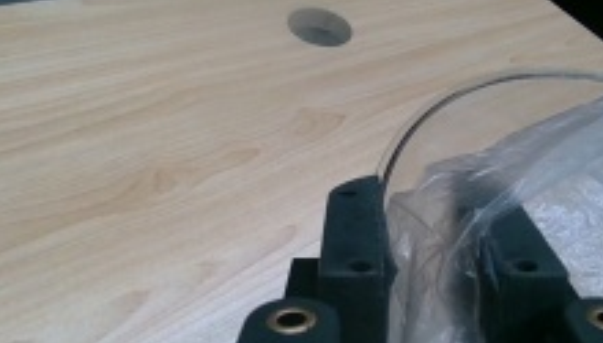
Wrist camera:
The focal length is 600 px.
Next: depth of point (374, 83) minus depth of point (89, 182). 100 mm
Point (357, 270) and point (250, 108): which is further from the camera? point (250, 108)
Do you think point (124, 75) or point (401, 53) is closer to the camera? point (124, 75)
